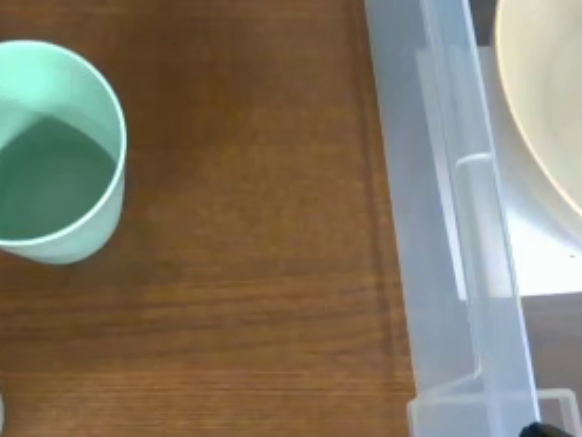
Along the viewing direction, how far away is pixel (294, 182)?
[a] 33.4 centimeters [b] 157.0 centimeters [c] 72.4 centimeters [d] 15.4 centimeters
a
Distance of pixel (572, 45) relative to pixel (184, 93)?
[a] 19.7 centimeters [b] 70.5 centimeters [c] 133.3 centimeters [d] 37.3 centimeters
a
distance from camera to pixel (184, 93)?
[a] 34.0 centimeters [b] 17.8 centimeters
a
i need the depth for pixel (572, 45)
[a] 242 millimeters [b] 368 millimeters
b
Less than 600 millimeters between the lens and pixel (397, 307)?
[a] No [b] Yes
b
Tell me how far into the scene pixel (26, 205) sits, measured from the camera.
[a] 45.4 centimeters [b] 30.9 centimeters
b
